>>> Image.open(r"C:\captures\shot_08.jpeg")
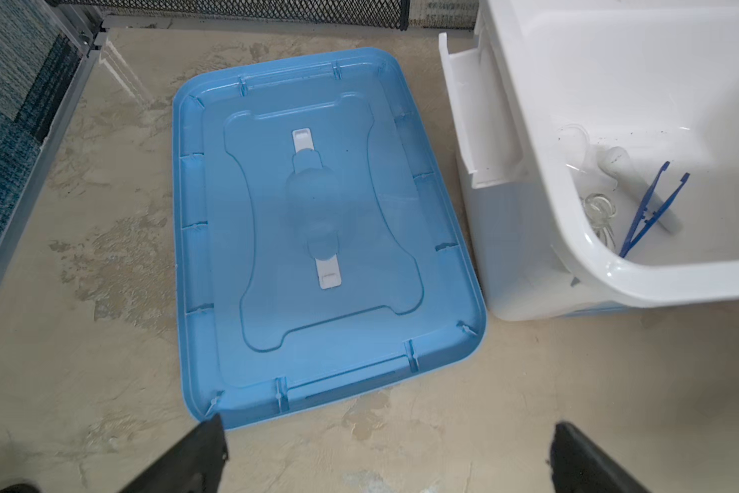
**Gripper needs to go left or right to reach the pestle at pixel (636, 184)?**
right

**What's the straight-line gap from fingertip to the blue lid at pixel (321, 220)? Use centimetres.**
24.2 centimeters

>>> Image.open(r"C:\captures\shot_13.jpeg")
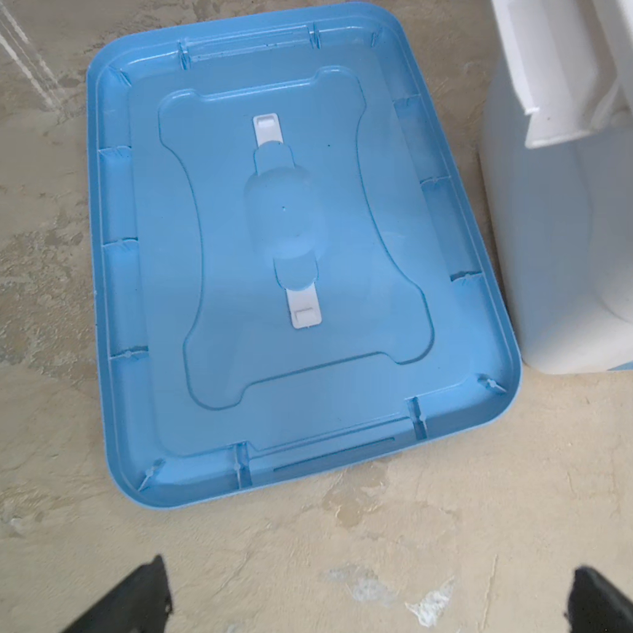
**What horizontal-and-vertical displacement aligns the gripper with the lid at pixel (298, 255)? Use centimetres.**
4.2 centimeters to the left, 2.0 centimeters up

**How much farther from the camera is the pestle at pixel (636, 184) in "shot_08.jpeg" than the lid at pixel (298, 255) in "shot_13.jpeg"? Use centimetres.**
7.2 centimeters

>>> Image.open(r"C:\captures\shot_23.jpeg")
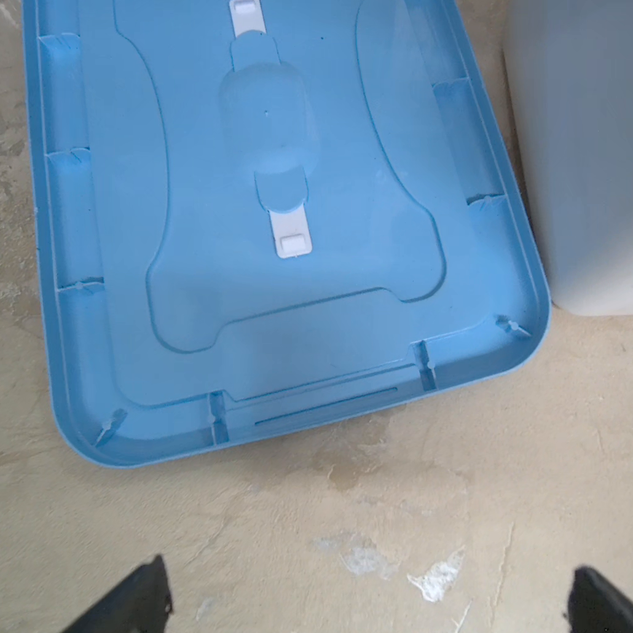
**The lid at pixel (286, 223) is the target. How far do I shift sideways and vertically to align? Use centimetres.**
4.0 centimeters to the left, 4.8 centimeters up

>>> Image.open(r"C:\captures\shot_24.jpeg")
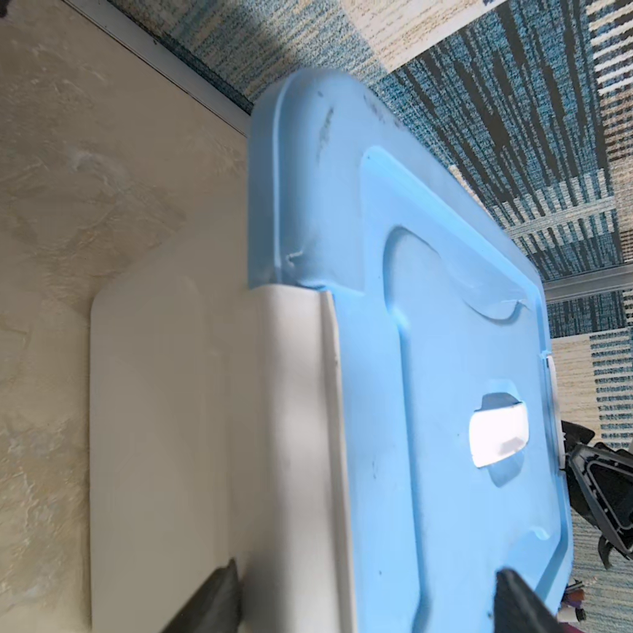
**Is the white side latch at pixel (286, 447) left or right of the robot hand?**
left

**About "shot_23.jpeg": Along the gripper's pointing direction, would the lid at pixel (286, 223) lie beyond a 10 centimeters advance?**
yes

